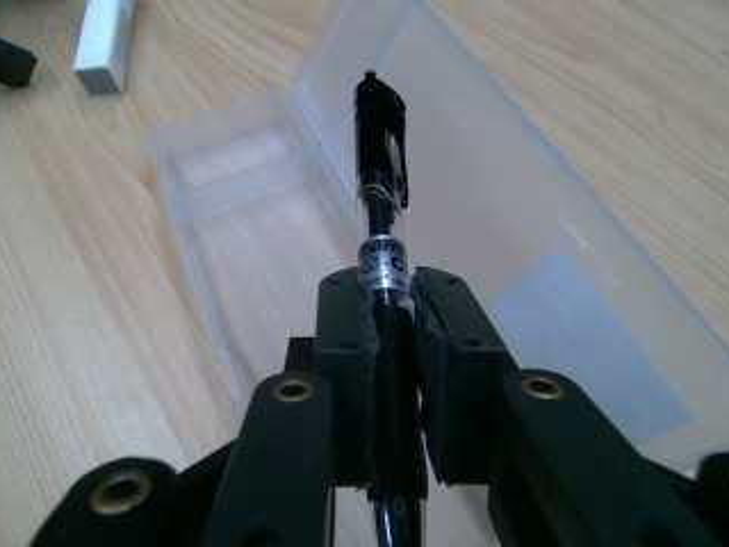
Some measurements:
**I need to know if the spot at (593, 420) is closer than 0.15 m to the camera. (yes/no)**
yes

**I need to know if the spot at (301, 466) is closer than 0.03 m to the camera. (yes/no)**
no

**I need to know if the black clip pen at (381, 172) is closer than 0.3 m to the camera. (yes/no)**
yes

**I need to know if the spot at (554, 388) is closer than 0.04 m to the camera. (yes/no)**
no

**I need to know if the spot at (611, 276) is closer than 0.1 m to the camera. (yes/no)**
no

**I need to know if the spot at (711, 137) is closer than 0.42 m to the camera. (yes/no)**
yes

